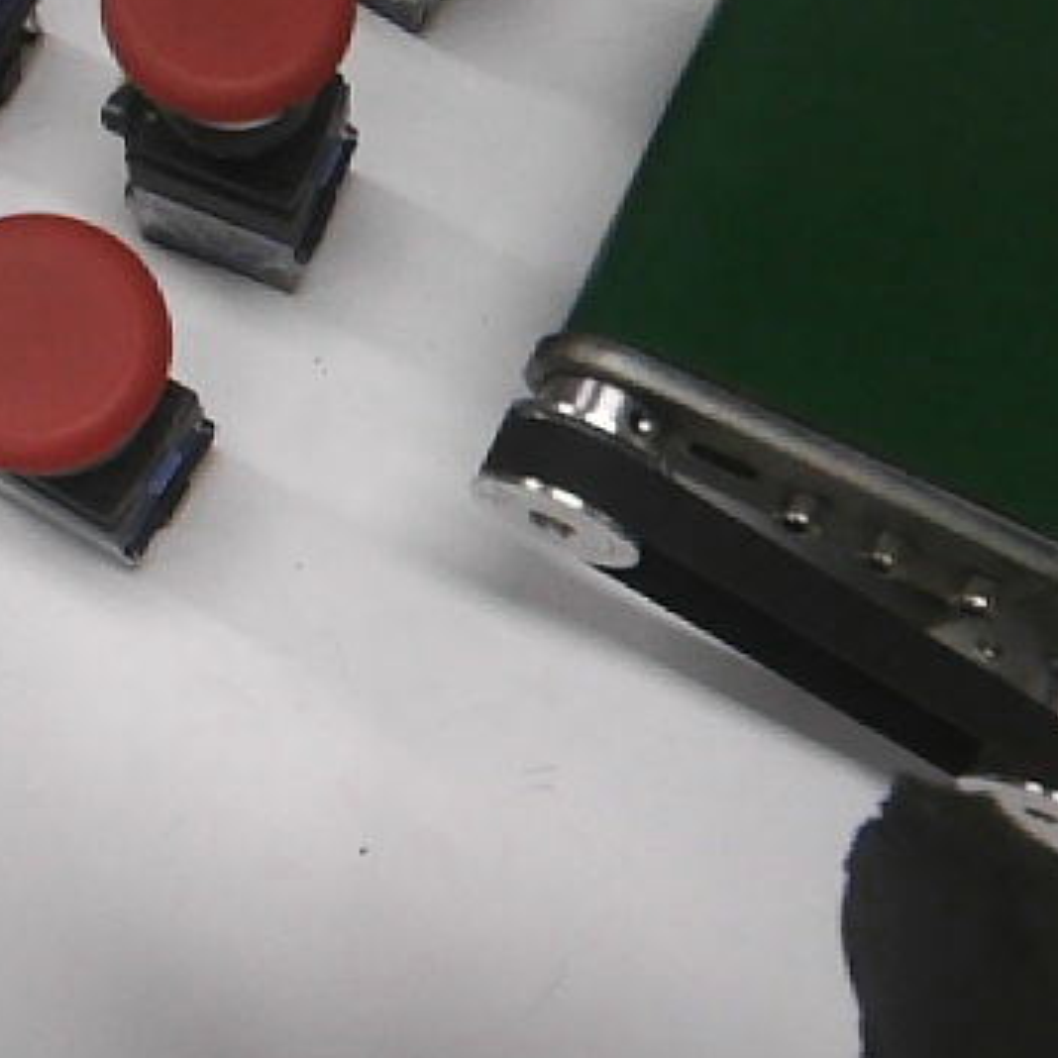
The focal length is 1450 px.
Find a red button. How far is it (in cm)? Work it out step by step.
Location: (34, 337)
Edges: (35, 215), (35, 474)
Span in pixels = 474 - 215 = 259 px
Actual span ≈ 3.7 cm
Distance = focal length · actual span / span in pixels = 1450 · 3.7 / 259 = 20.7 cm
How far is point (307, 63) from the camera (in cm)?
21.6
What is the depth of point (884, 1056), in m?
0.102
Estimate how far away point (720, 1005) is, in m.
0.264
